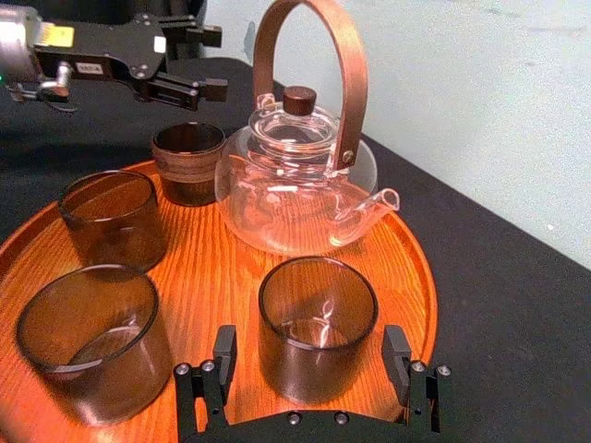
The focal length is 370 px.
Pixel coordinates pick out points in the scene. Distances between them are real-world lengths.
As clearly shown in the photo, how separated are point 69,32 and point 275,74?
43.2 cm

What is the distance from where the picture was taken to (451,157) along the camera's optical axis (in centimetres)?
41.8

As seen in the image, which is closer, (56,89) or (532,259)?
(56,89)

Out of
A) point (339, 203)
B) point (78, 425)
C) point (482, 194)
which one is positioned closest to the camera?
point (78, 425)

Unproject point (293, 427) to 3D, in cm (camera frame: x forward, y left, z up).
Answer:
(11.9, 0.1, -6.6)

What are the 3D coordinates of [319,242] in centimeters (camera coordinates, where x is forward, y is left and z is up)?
(28.9, -1.7, -1.2)

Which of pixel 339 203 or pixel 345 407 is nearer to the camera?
pixel 345 407

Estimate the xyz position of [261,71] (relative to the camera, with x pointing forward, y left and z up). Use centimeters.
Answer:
(31.7, 3.1, 13.6)

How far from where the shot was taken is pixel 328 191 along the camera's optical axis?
0.27 m

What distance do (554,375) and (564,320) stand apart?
5.6cm

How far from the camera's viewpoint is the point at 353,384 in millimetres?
220

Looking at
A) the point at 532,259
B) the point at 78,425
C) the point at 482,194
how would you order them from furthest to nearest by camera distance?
the point at 482,194 > the point at 532,259 > the point at 78,425

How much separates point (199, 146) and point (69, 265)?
16.8 cm

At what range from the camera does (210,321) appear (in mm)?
257

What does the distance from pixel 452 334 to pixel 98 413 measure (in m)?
0.23

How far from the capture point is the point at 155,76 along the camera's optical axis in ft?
1.01

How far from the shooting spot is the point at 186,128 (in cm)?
37.5

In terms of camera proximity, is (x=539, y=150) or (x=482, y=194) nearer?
(x=539, y=150)

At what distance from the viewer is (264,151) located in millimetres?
282

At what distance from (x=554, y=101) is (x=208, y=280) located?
334mm

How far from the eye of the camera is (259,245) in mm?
304

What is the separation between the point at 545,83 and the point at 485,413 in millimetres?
280

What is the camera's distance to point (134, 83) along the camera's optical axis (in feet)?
1.01
